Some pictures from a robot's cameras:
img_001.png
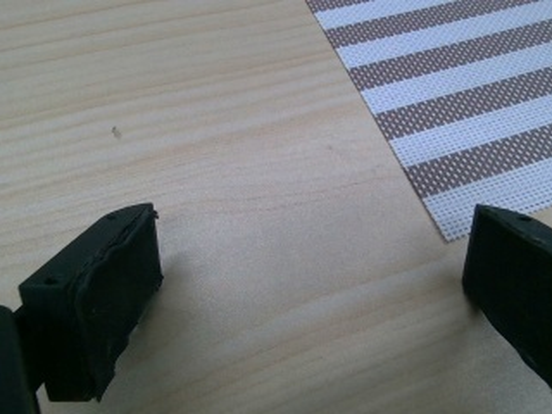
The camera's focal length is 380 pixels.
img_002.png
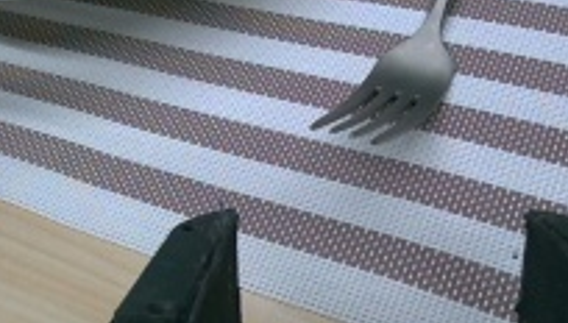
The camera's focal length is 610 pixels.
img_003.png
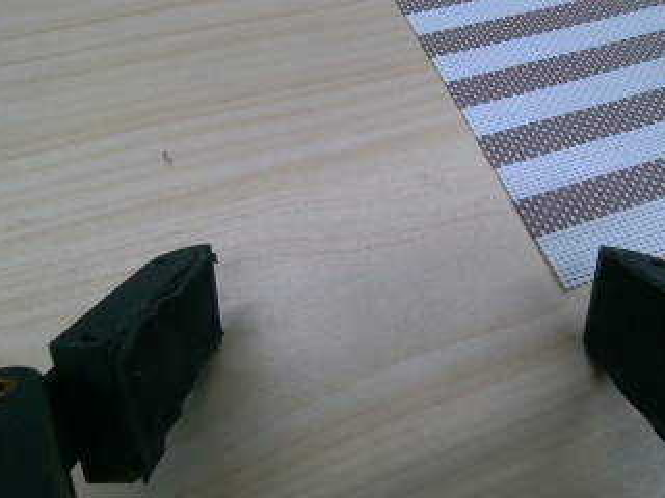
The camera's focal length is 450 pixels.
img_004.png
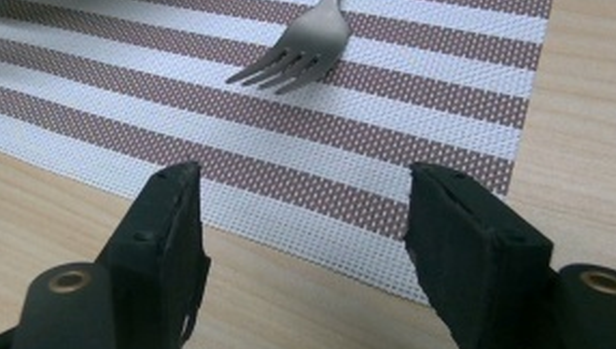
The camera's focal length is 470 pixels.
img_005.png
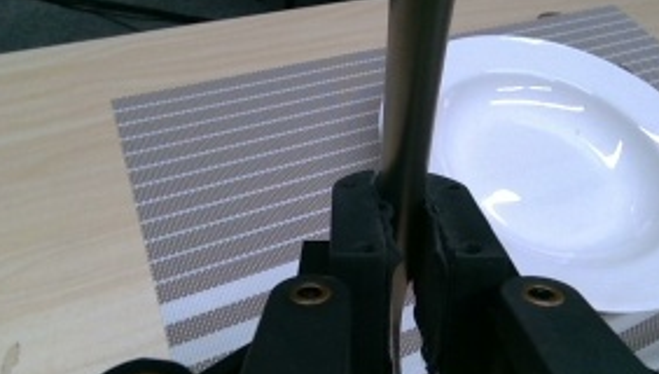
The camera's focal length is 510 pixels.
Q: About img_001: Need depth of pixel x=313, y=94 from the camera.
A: approx. 133 millimetres
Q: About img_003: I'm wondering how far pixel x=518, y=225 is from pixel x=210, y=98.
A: approx. 96 millimetres
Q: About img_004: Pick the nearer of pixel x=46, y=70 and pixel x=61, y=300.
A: pixel x=61, y=300
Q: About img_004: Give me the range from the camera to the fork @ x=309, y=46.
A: approx. 166 millimetres
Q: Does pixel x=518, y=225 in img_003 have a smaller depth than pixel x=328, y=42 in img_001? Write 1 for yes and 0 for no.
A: 1
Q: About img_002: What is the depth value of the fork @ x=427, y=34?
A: approx. 187 millimetres
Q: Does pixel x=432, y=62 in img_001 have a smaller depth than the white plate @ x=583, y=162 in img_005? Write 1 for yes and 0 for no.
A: 1
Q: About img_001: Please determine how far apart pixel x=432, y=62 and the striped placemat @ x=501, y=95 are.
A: approx. 27 millimetres
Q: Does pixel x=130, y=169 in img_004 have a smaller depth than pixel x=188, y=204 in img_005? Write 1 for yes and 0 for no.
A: 1
